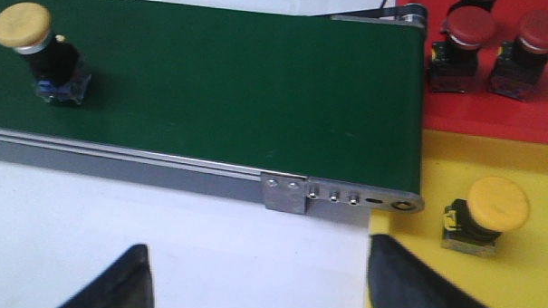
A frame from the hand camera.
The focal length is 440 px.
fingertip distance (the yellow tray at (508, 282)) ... 29.2 centimeters
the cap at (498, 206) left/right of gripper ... right
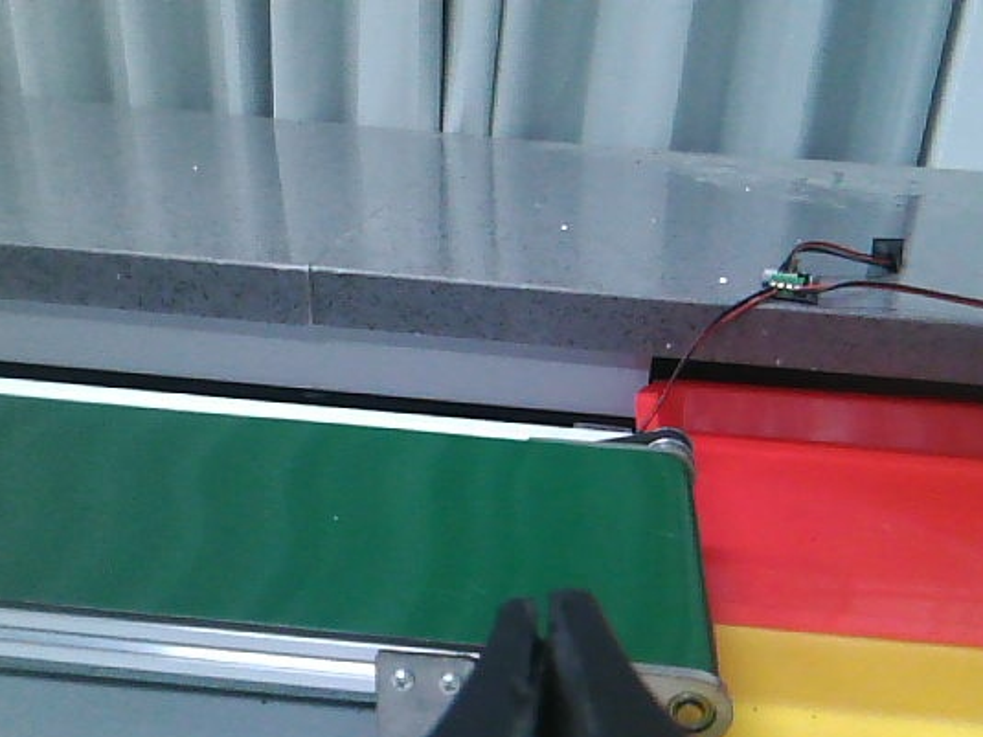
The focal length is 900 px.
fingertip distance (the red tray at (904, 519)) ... 44.4 centimeters
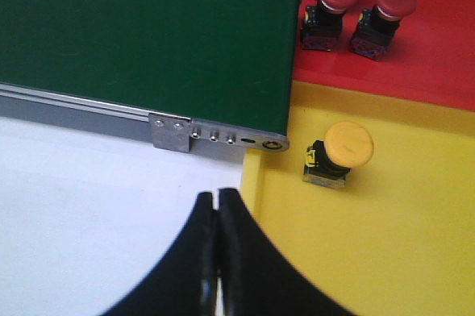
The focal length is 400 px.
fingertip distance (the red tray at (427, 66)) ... 39.8 centimeters
